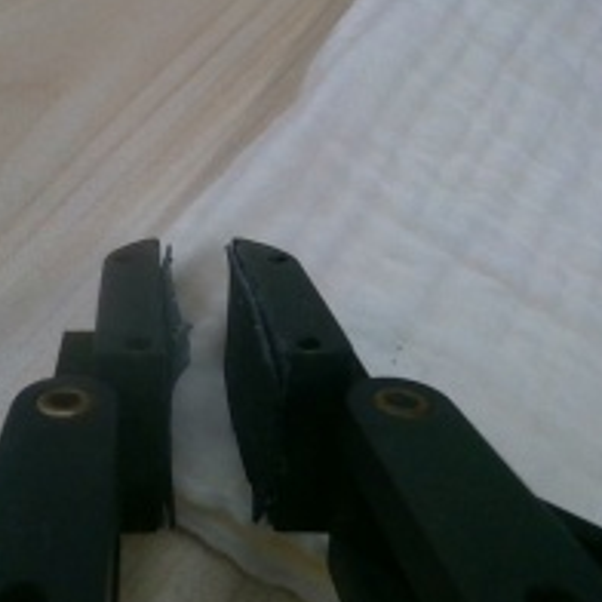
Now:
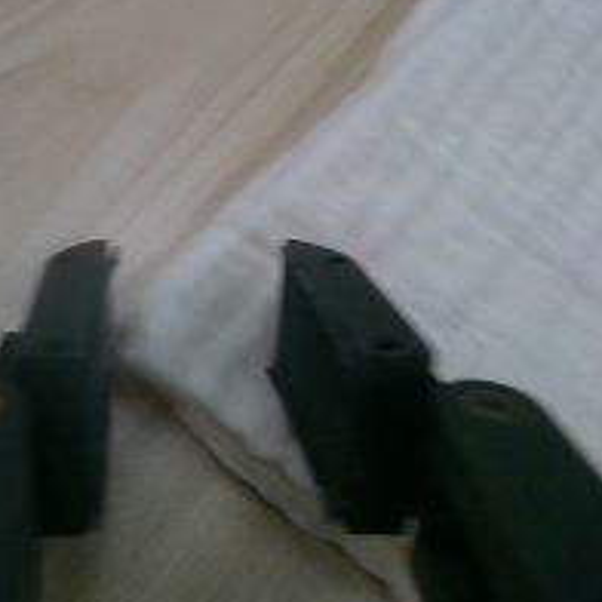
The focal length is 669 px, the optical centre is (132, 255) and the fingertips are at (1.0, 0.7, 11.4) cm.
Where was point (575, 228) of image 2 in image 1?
[512, 234]
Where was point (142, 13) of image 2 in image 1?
[72, 14]
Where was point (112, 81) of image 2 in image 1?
[39, 79]
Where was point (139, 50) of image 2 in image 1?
[67, 49]
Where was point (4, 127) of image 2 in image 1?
out of view
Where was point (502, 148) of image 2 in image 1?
[430, 162]
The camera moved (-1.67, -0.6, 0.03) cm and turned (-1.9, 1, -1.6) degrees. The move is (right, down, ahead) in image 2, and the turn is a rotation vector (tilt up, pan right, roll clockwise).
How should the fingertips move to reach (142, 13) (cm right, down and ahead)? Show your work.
In image 1: (72, 14)
Lens distortion: small
Without the rotation = (72, 14) rotated by (1.9, -1, 1.6) degrees = (67, -14)
Disparity in x = 67 - 142 = -75 px
Pixels from centre = 67 - 132 = -65 px
Depth = (focal length × move right - pixels from centre × move ahead) / disparity = (669 × (-1.67) - (-65) × 0.03) / (-75) = (-1117.23 - (-1.95)) / (-75) = -1115.28 / (-75) = 14.9 cm
Right of the camera = (x - centre x) × depth / focal length = (142 - 132) × 14.9 / 669 = 0.2 cm
Down from the camera = (y - centre y) × depth / focal length = (13 - 255) × 14.9 / 669 = -5.4 cm
Offset = (right, down, depth) - fingertips = (0.2, -5.4, 14.9) - (1.0, 0.7, 11.4) = (-0.8, -6.1, 3.5) cm
Is that point where the fingertips would close? no
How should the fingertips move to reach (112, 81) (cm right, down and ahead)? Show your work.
In image 1: (39, 79)
Lens distortion: small
Without the rotation = (39, 79) rotated by (1.9, -1, 1.6) degrees = (31, 52)
Disparity in x = 31 - 112 = -81 px
Pixels from centre = 31 - 132 = -101 px
Depth = (focal length × move right - pixels from centre × move ahead) / disparity = (669 × (-1.67) - (-101) × 0.03) / (-81) = (-1117.23 - (-3.03)) / (-81) = -1114.2 / (-81) = 13.8 cm
Right of the camera = (x - centre x) × depth / focal length = (112 - 132) × 13.8 / 669 = -0.4 cm
Down from the camera = (y - centre y) × depth / focal length = (81 - 255) × 13.8 / 669 = -3.6 cm
Offset = (right, down, depth) - fingertips = (-0.4, -3.6, 13.8) - (1.0, 0.7, 11.4) = (-1.4, -4.3, 2.4) cm
Is that point where the fingertips would close? no
